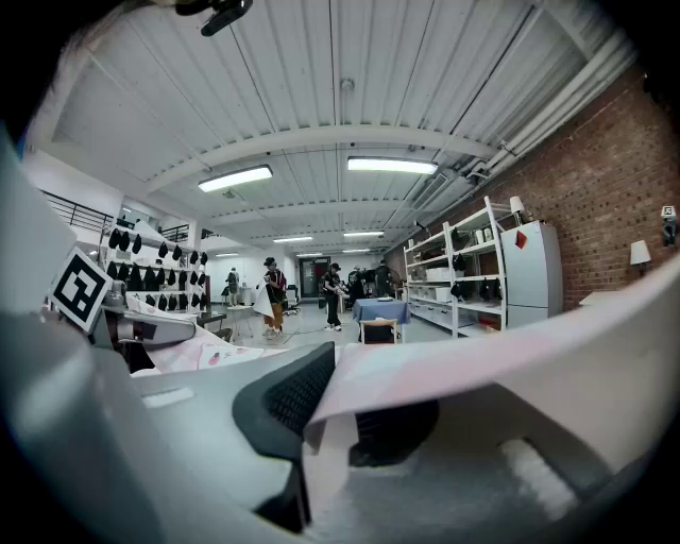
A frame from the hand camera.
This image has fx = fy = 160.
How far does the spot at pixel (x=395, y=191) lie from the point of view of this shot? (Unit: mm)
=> 3087 millimetres
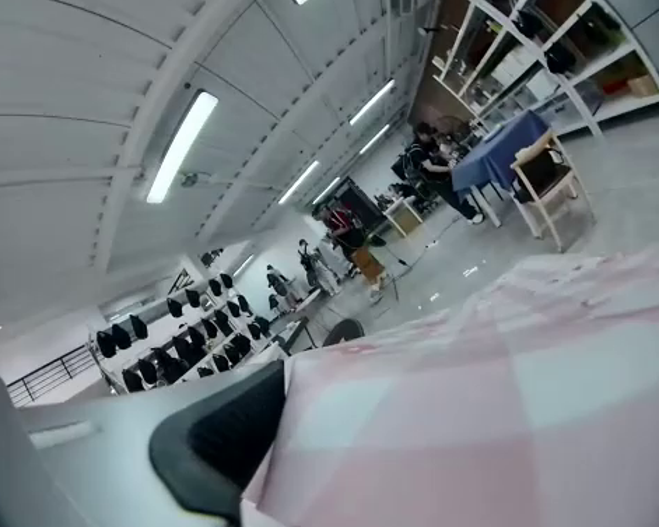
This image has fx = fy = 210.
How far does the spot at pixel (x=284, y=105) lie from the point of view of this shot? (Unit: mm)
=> 2451 millimetres
